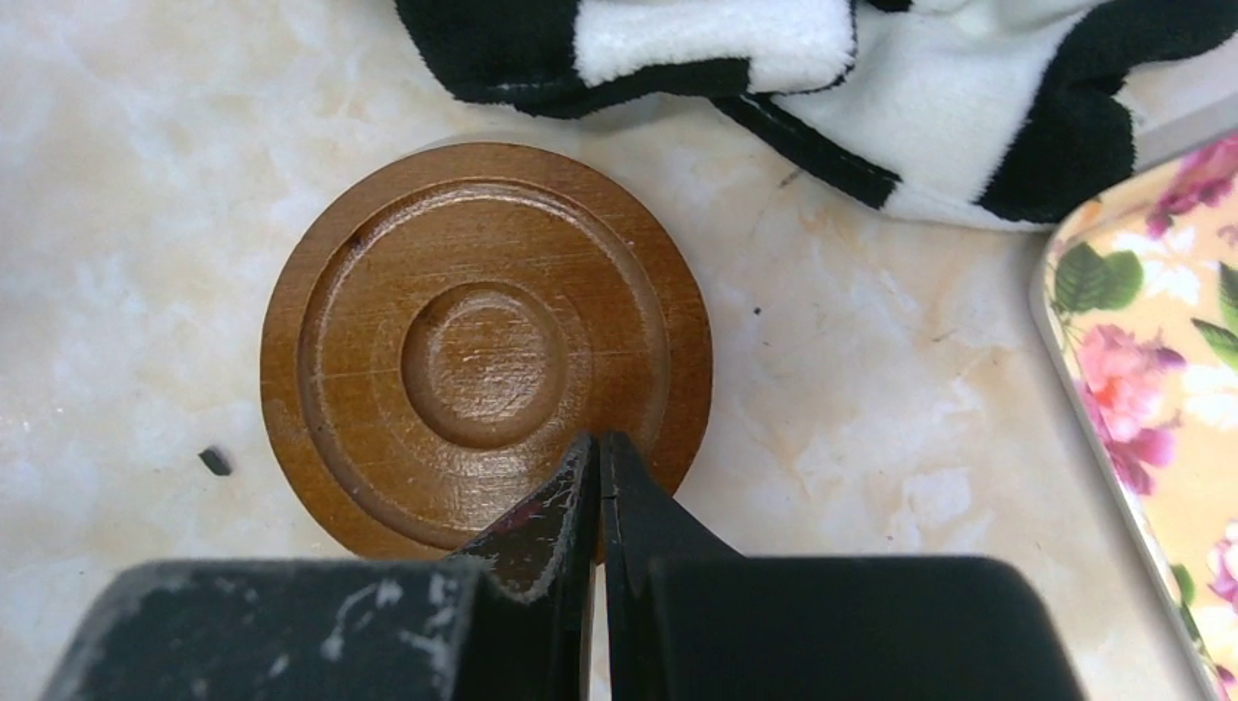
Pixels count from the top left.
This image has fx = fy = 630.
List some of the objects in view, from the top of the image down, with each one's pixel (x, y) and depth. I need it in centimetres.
1. black and white cloth: [1002, 114]; 13.1 cm
2. floral tray: [1135, 294]; 15.7 cm
3. round brown wooden coaster: [437, 341]; 15.6 cm

